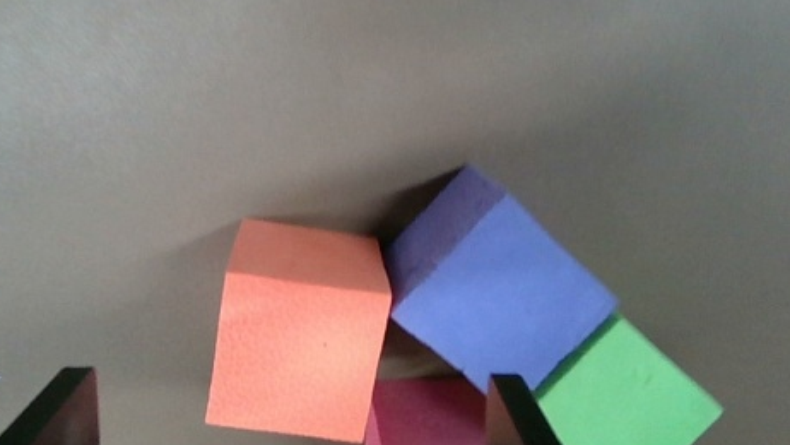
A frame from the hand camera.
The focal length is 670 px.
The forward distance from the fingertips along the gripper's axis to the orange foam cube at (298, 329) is 2.8 in.
